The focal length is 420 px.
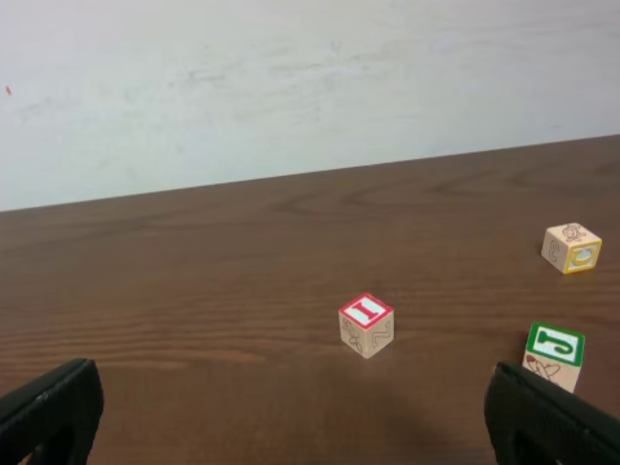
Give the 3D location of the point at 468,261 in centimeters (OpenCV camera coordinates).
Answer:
(14.7, 2.7, 39.7)

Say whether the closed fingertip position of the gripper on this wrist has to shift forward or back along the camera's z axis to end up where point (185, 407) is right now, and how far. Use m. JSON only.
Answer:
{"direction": "forward", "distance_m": 0.197}

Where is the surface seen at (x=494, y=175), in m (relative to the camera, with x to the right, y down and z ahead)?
(0.233, -0.073, 0.543)

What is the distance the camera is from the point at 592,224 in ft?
1.399

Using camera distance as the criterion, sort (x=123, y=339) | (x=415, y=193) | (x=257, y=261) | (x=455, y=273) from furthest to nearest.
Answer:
(x=415, y=193) → (x=257, y=261) → (x=455, y=273) → (x=123, y=339)

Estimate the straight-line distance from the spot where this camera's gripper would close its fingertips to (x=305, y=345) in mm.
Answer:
241

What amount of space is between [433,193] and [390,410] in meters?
0.312

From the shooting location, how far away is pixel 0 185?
0.657 m

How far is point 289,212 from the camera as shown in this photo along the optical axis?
0.522m

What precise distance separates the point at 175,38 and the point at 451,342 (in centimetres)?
51.4

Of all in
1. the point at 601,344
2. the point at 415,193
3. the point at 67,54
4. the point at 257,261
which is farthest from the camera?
the point at 67,54

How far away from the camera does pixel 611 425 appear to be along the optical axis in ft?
0.221

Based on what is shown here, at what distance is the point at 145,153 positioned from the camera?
63.6cm

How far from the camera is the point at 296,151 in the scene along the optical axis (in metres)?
0.637

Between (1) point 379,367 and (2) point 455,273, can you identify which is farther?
(2) point 455,273

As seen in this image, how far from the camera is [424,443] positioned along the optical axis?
253mm

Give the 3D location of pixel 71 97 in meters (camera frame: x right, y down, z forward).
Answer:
(-0.350, -0.198, 0.595)

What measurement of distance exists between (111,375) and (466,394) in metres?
0.264

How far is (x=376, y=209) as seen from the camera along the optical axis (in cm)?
50.3

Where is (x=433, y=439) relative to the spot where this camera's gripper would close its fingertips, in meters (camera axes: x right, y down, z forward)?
(0.079, 0.091, 0.159)

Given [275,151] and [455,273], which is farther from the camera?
[275,151]

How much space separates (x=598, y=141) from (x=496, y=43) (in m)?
0.197

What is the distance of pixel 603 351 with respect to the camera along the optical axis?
29.6cm

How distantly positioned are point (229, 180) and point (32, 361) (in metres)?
0.382

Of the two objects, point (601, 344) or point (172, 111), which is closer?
point (601, 344)

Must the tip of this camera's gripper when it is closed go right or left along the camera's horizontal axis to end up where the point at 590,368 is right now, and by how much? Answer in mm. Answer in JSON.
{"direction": "right", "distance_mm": 192}

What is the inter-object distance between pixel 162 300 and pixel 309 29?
399 millimetres
